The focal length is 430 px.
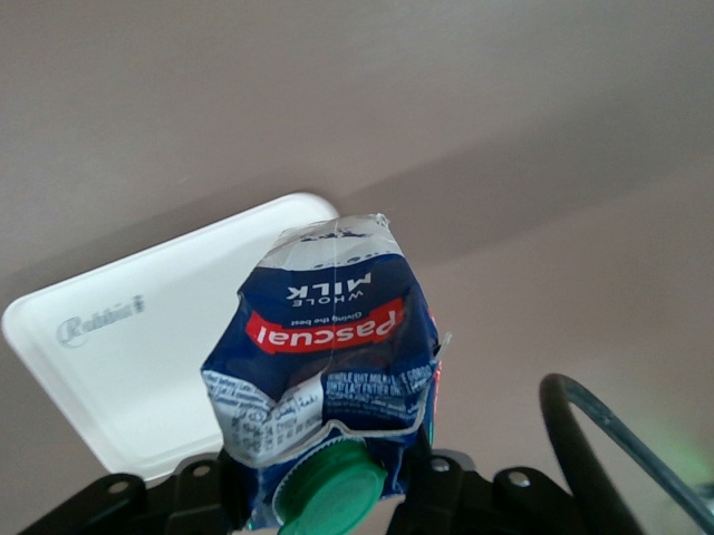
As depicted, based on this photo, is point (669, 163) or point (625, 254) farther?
point (625, 254)

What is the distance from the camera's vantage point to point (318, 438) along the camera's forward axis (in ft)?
0.346

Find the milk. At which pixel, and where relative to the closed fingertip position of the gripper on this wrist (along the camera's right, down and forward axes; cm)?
(328, 357), offset (0.2, -3.6, -4.7)

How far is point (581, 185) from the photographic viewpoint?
14.91 inches

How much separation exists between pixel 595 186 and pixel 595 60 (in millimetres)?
103

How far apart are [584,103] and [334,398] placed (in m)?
0.356

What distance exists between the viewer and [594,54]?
34.2cm

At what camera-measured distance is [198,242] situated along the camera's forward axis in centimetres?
36.2

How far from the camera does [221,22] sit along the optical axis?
1.031 ft

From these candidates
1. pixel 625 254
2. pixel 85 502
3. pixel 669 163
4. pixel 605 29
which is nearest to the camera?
pixel 85 502

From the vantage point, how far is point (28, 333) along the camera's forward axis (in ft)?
1.231

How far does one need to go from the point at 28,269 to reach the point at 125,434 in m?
0.179

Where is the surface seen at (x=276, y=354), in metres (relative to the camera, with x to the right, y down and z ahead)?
(-0.023, 0.023, 0.118)

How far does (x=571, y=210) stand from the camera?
1.267 ft

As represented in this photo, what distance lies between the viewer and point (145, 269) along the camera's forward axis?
36.5 cm

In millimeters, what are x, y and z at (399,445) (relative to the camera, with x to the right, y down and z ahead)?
(10, 46, 112)

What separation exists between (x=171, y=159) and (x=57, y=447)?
31.0 cm

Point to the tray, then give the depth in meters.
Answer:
[124, 344], 0.387 meters

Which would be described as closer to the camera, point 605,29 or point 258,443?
point 258,443
